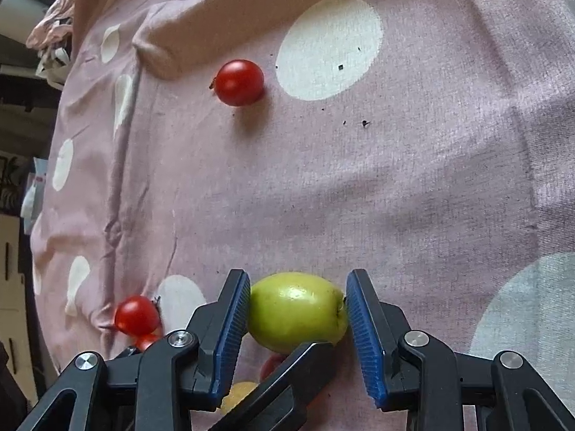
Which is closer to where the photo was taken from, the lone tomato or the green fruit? green fruit
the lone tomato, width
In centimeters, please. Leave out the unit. 2.9
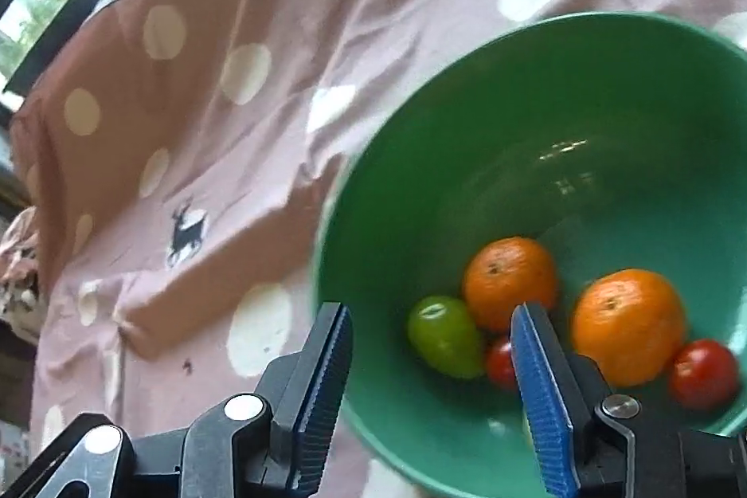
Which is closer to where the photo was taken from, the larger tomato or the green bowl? larger tomato
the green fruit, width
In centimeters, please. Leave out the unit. 3.0
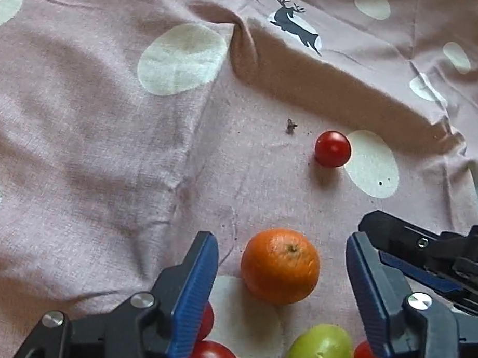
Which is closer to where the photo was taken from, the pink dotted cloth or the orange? orange
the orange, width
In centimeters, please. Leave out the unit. 4.1
